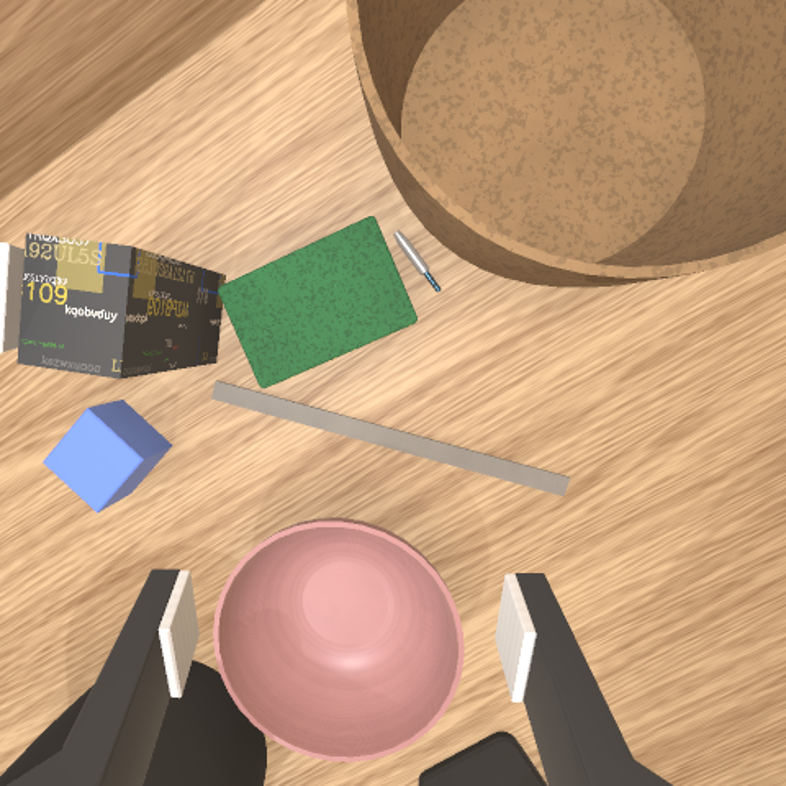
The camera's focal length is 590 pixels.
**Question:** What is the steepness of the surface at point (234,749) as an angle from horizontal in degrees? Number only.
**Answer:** 87

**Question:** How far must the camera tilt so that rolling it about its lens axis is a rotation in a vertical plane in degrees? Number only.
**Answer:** 84

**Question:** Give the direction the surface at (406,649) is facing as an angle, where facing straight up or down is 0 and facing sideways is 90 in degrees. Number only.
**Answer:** 40

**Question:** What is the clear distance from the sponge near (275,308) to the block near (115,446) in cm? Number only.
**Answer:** 8

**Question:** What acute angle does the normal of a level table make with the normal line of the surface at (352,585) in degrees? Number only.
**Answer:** 0

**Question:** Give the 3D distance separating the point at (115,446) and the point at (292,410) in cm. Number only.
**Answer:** 10

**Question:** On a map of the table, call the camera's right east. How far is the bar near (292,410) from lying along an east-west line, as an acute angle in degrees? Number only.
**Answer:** 15

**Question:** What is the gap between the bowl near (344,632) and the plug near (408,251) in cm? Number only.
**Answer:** 14

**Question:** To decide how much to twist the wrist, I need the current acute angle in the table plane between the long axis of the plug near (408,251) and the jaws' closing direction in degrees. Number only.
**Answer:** 53

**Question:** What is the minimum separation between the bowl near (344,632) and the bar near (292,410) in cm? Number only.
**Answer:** 5

